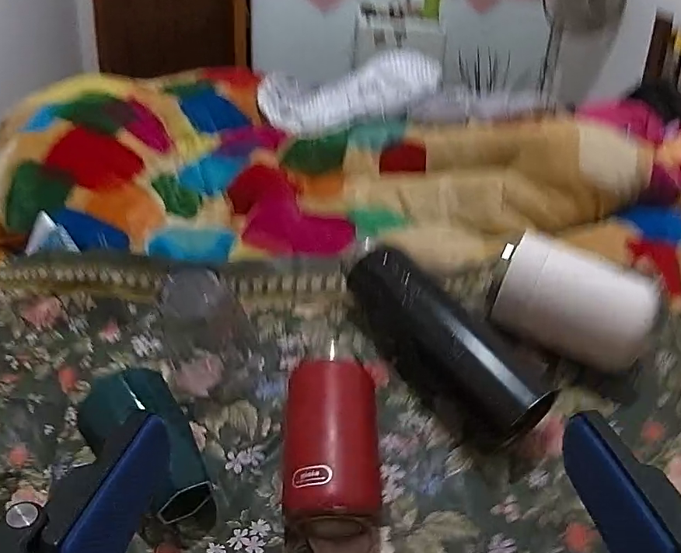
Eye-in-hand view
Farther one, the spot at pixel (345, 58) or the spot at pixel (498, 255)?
The spot at pixel (345, 58).
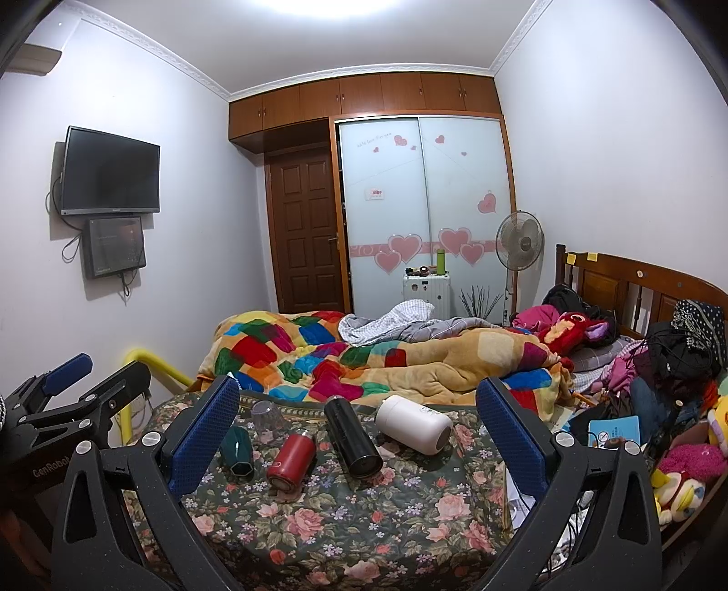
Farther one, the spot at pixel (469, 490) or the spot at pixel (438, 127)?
The spot at pixel (438, 127).
